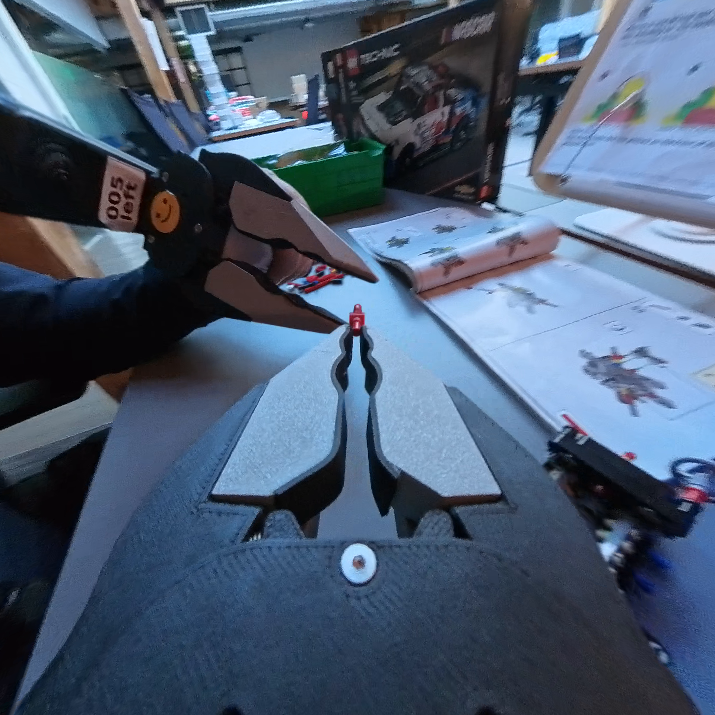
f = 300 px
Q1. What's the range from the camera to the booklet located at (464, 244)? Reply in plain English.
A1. It's about 36.3 centimetres away.

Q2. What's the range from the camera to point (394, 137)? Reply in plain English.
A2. It's about 64.6 centimetres away.

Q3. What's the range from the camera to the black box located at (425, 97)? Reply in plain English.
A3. It's about 54.6 centimetres away.

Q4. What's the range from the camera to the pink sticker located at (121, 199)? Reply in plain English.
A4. It's about 17.6 centimetres away.

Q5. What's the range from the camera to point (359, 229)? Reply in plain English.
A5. It's about 55.4 centimetres away.

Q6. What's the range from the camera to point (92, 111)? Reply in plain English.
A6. It's about 432.7 centimetres away.

